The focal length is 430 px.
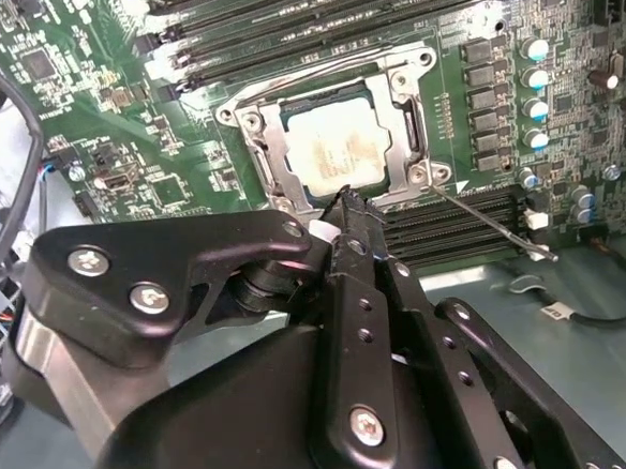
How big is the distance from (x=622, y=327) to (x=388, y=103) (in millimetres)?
145

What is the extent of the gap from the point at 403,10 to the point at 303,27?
1.64 inches

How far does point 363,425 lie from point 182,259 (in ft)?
0.147

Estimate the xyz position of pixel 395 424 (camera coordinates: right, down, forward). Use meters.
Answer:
(0.013, 0.029, 0.065)

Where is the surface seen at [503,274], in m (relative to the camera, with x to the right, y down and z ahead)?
(0.106, 0.023, 0.235)

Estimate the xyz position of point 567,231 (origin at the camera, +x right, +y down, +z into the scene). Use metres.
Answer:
(0.139, -0.001, 0.227)

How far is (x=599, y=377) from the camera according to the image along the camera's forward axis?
0.171 meters

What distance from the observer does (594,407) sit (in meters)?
0.161

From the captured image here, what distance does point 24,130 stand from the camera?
224 mm

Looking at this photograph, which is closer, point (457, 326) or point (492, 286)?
point (457, 326)

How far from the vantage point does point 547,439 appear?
0.278 ft

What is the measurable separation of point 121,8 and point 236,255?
147 millimetres

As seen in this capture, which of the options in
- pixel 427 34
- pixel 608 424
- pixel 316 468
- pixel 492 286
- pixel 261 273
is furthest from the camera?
pixel 492 286

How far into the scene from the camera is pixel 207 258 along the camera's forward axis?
0.286 feet

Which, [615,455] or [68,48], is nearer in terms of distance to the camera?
[615,455]

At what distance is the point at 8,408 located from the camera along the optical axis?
0.793 feet

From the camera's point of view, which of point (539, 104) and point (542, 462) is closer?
point (542, 462)

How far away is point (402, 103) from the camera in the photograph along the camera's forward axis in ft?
0.635

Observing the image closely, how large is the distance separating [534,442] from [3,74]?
249mm

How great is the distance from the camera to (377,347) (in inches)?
3.16

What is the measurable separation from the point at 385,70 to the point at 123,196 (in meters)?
0.149

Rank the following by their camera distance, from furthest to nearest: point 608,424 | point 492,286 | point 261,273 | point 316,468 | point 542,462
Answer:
point 492,286 > point 608,424 > point 261,273 > point 542,462 > point 316,468

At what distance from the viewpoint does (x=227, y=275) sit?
9.6 cm
